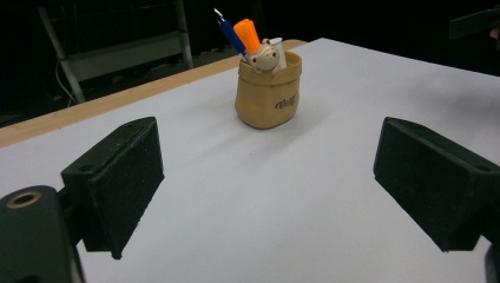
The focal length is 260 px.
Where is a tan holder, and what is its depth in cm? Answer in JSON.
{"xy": [265, 103], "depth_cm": 30.5}
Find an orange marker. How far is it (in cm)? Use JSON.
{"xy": [243, 27], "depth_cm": 29.4}
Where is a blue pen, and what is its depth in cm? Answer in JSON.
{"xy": [227, 26], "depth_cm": 28.4}
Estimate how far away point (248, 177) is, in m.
0.260
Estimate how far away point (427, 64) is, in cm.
50.7
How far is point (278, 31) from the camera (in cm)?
140.2
